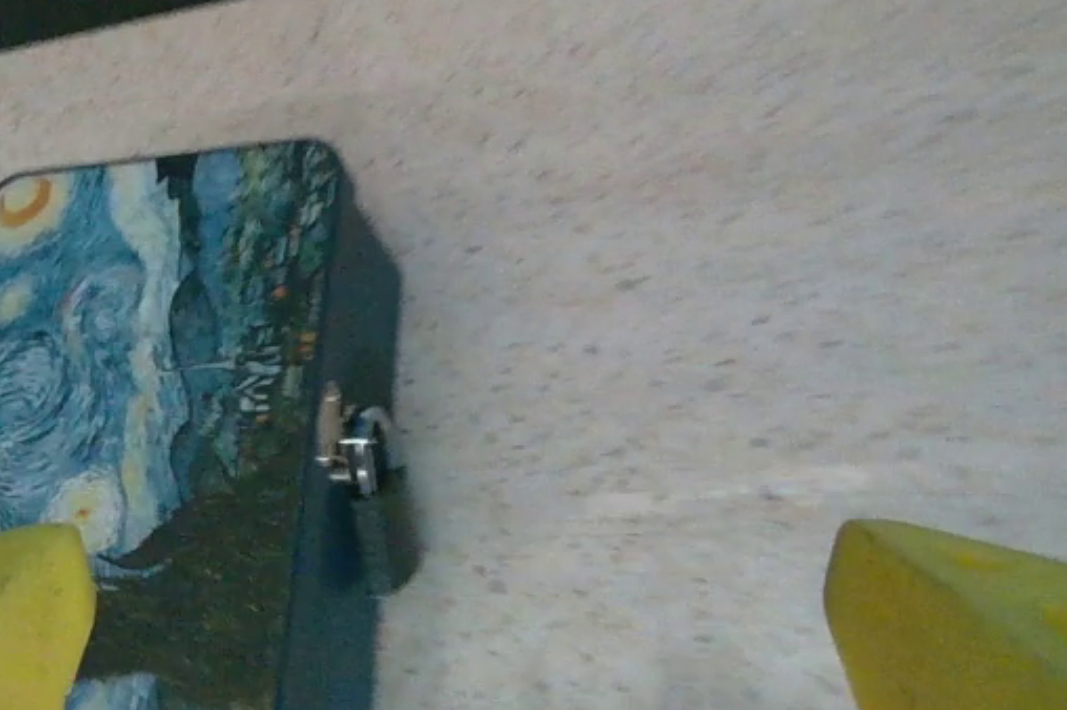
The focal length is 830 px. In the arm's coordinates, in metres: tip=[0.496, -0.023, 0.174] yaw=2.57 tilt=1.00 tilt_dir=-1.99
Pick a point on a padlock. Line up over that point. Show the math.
Padlock: at (379, 528)
Going straight down, the gripper lands at: (593, 660)
Gap right in the picture ≈ -0.053 m
Gap up in the picture ≈ 0.032 m
Picture right, in the arm's axes = (cos(yaw), sin(yaw)) = (cos(2.57), sin(2.57)) = (-0.841, 0.541)
Picture up, in the arm's axes = (-sin(yaw), cos(yaw)) = (-0.541, -0.841)
Move = gap right · picture right + gap up · picture up = -0.053 · (-0.841, 0.541) + 0.032 · (-0.541, -0.841) = (0.027, -0.056) m
New position = tip + move = (0.496, -0.023) + (0.027, -0.056) = (0.523, -0.079) m
Distance to move = √(0.027² + (-0.056)²) = 0.062 m
Lined up already (within 0.02 m)? 0.062 ≥ 0.02, so no
